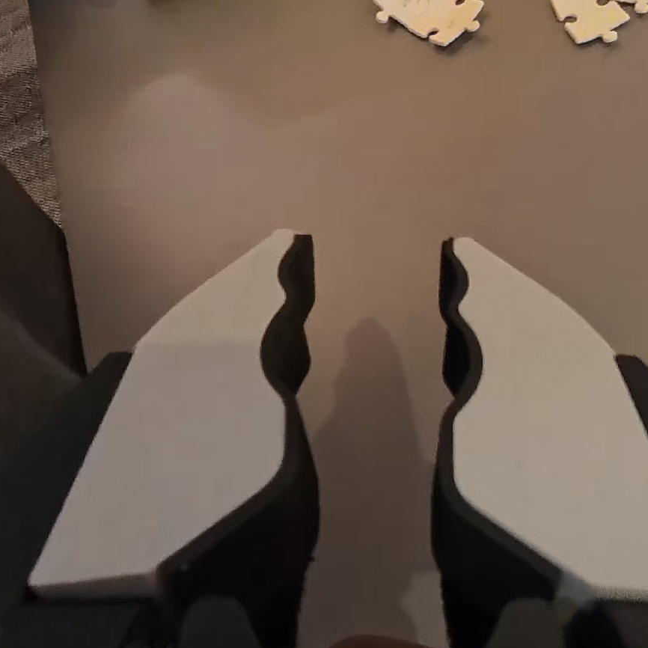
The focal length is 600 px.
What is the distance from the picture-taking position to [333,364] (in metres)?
0.237

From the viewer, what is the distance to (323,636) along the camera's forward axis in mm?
211

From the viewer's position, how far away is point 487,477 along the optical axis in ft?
0.240

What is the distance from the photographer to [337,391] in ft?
0.767

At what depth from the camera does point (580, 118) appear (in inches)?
9.25

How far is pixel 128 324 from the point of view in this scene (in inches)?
10.69

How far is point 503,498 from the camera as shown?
0.070 metres

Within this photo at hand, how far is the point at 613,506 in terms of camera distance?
0.069m

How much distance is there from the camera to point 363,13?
28.4 centimetres
